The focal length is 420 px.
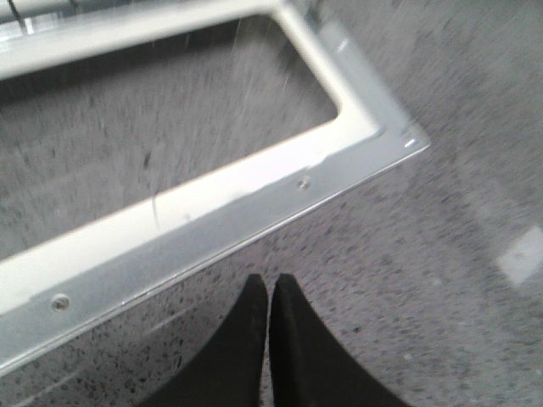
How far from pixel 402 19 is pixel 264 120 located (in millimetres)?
166

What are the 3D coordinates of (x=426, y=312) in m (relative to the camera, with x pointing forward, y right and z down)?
(0.228, 0.083, 0.068)

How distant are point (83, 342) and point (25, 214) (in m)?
0.071

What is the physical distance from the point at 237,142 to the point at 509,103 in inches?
8.53

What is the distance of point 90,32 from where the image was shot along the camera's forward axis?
0.224m

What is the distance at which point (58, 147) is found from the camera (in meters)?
0.230

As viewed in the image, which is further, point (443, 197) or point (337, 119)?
point (443, 197)

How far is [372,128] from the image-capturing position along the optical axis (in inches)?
9.22

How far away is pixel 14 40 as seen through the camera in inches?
8.27

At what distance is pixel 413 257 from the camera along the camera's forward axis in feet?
0.793

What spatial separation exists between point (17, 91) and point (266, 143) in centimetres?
14.6

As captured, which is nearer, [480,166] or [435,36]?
[480,166]

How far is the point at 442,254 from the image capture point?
9.70 inches

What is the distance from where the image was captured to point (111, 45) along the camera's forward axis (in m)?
0.228

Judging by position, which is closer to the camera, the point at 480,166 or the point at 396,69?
the point at 480,166

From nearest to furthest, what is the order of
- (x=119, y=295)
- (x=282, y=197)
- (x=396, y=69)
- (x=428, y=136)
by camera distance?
(x=119, y=295)
(x=282, y=197)
(x=428, y=136)
(x=396, y=69)

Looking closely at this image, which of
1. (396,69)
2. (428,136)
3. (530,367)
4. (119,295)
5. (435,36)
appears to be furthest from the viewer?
(435,36)

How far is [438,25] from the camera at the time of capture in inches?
13.85

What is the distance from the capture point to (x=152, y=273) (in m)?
0.174

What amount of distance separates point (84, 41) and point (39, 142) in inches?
2.35

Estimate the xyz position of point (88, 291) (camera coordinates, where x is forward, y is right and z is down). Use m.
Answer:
(0.166, -0.072, 0.041)

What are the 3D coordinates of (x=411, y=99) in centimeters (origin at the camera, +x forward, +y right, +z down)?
(30.4, 10.1, -6.3)

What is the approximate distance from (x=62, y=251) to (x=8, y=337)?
0.115ft
